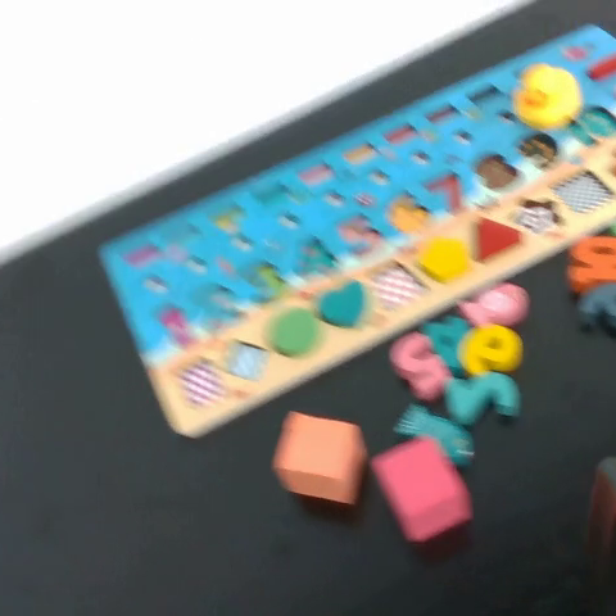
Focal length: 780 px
Question: Determine whether the orange cube is narrower than 100 mm.
(A) Yes
(B) No
Answer: A

Question: At what distance from the camera does the orange cube appear?
(A) 174 mm
(B) 274 mm
(C) 433 mm
Answer: C

Question: What is the distance between the camera and the board?
(A) 135 mm
(B) 561 mm
(C) 217 mm
(D) 349 mm
Answer: B

Question: Range to the teal fish seen at (x=419, y=422)?
(A) 214 mm
(B) 461 mm
Answer: B

